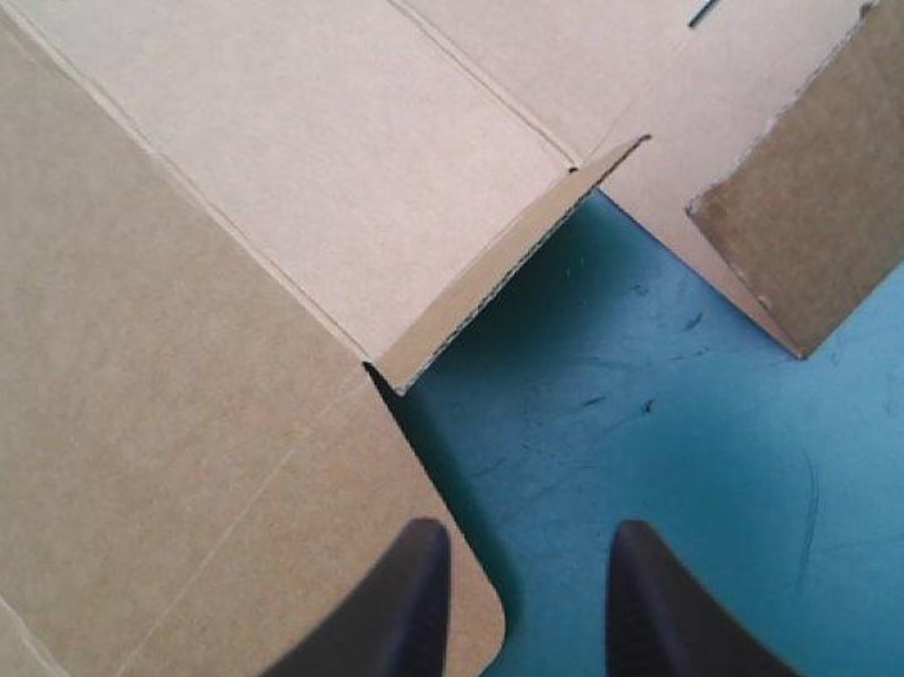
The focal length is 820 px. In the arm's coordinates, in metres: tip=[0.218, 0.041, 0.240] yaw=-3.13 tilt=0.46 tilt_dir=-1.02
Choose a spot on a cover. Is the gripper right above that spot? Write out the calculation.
Cover: pixel (854, 193)
Where the gripper would land: (638, 473)
Offset right in the image ≈ 0.062 m
Offset up in the image ≈ 0.082 m
Image right, in the arm's axes = (cos(yaw), sin(yaw)) = (cos(-3.13), sin(-3.13)) = (-1.000, -0.012)
Image up, in the arm's axes = (-sin(yaw), cos(yaw)) = (0.012, -1.000)
Move = offset right · image right + offset up · image up = 0.062 · (-1.000, -0.012) + 0.082 · (0.012, -1.000) = (-0.061, -0.083) m
New position = tip + move = (0.218, 0.041) + (-0.061, -0.083) = (0.157, -0.042) m
Length of the move = √((-0.061)² + (-0.083)²) = 0.103 m
Lined up (within 0.02 m)? 0.103 ≥ 0.02, so no
